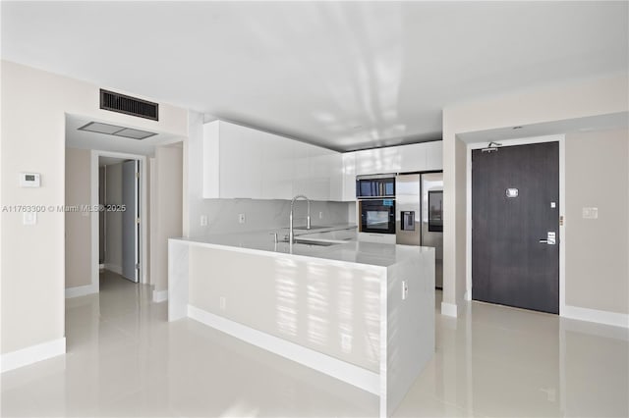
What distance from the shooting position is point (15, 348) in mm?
2455

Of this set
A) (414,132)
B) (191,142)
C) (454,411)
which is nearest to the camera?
(454,411)

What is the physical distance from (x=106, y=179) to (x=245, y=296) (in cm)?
458

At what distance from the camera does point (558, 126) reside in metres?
3.21

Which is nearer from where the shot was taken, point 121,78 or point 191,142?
point 121,78

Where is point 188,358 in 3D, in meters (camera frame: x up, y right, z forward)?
(-1.23, -1.04, 2.62)

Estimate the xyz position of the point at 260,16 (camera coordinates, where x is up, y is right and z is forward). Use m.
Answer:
(1.12, -0.31, 1.86)

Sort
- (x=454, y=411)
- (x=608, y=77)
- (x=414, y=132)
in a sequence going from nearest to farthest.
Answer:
(x=454, y=411) → (x=608, y=77) → (x=414, y=132)

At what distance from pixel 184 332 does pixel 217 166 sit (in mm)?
1764

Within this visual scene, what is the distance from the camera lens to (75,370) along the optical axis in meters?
2.43

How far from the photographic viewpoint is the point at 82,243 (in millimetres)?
4516

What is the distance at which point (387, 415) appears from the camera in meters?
1.88

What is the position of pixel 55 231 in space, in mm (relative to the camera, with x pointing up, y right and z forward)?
(-184, -2156, 2666)

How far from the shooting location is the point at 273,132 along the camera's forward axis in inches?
189

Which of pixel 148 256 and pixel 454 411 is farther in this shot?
pixel 148 256

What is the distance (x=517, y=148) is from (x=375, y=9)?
122 inches

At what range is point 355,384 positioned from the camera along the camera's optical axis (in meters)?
2.26

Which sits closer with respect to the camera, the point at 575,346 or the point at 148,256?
the point at 575,346

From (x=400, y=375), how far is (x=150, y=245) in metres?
4.23

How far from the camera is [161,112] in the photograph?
3371 millimetres

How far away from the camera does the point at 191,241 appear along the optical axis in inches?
126

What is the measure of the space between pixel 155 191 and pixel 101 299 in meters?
1.60

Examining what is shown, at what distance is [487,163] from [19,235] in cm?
490
